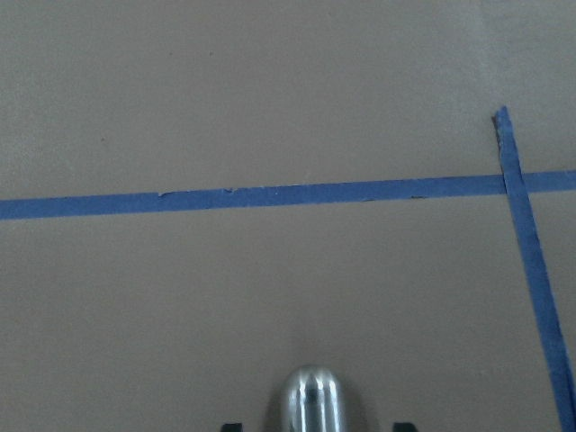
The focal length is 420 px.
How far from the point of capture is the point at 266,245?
0.189m

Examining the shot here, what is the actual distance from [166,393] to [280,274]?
67 millimetres

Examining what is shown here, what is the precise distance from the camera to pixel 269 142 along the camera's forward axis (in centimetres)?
20.5

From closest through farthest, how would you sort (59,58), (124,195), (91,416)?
(91,416) < (124,195) < (59,58)

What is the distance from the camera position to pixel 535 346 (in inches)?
6.94

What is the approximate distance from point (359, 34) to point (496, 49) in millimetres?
73

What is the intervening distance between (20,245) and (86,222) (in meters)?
0.031

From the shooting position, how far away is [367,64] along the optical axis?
0.717ft

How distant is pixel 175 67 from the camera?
0.715 feet

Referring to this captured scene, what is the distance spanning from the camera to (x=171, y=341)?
0.177m

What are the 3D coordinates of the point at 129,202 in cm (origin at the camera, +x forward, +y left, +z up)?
(19.5, 7.4, 0.8)

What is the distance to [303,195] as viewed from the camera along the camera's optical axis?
0.644 ft

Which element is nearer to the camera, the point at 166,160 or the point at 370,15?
the point at 166,160

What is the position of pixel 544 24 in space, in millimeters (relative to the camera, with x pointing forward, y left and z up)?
(226, -139, 105)

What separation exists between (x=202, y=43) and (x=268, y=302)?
0.141 metres

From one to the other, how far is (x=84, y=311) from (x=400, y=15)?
0.712 feet

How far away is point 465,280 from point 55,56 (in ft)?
0.765

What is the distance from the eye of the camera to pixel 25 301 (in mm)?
182

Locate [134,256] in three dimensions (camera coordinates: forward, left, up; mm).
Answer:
(188, 69, -17)

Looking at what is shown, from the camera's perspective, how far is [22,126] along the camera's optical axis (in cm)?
20.7

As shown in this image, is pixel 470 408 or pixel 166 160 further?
pixel 166 160

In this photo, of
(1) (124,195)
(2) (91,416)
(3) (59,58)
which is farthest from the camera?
(3) (59,58)
